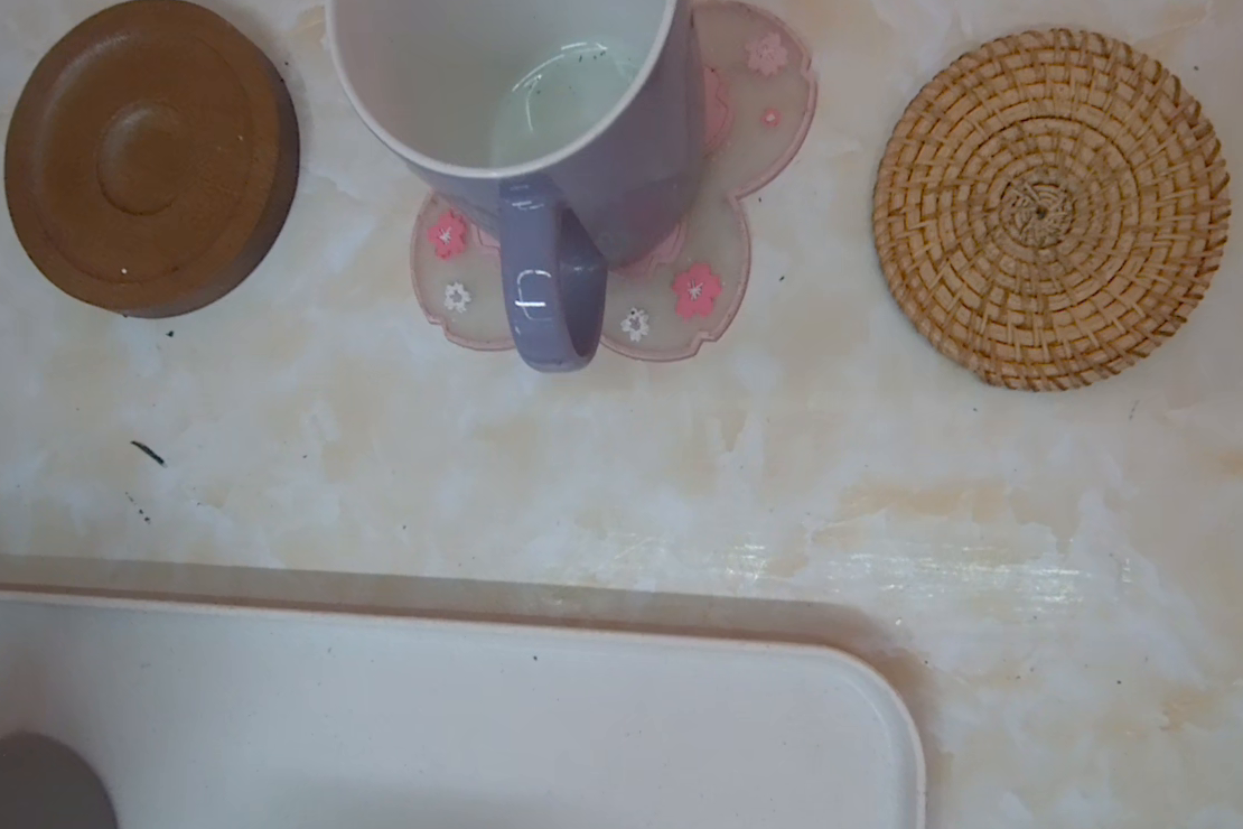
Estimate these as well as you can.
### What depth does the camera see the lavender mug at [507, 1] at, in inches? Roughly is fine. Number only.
9

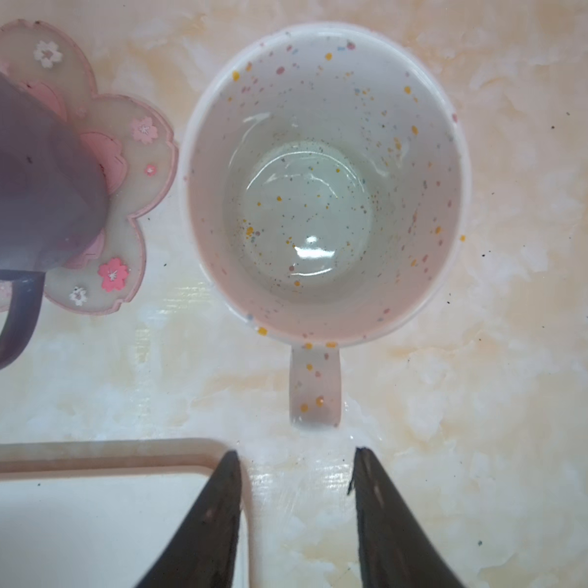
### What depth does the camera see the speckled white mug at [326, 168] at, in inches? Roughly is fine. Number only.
8

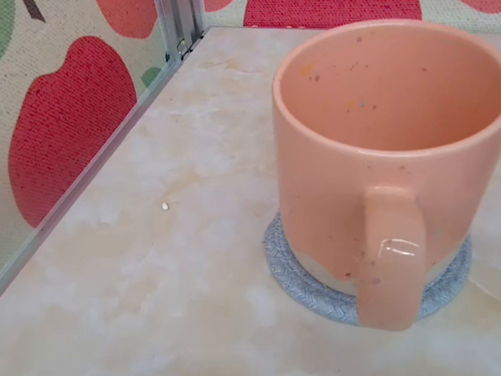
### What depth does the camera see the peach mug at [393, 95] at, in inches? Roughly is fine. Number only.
8

